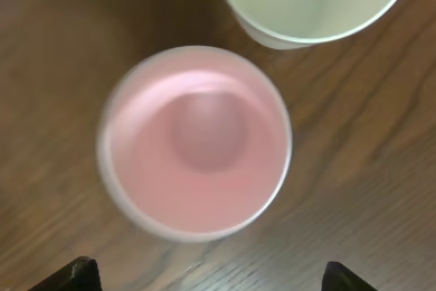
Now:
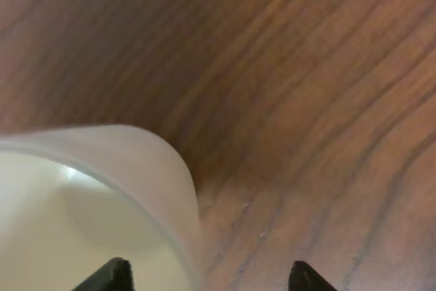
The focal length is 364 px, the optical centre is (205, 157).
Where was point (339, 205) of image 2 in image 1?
[426, 32]
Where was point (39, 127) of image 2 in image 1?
out of view
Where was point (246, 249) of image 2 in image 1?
[358, 55]
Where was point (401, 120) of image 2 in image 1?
out of view
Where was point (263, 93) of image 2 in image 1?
out of view
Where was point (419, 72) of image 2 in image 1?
out of view
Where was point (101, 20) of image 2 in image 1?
out of view
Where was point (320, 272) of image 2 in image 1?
on the gripper
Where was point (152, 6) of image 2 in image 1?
out of view
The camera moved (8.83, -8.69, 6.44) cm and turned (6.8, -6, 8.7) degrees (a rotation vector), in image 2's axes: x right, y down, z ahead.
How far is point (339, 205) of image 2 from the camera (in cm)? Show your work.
In image 1: (426, 32)
Lens distortion: small
With the camera's turn undone = (426, 32) rotated by (-6.8, 6, -8.7) degrees = (452, 36)
Disparity in y = 36 - 205 = -169 px
Pixels from centre = 36 - 157 = -121 px
Depth = (focal length * move down - pixels from centre * move ahead) / disparity = (364 * (-8.69) - (-121) * 6.44) / (-169) = (-3163.16 - (-779.24)) / (-169) = -2383.92 / (-169) = 14.1 cm
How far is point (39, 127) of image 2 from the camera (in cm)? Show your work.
In image 1: out of view, so can't triangulate
Depth by eye: about 16.0 cm
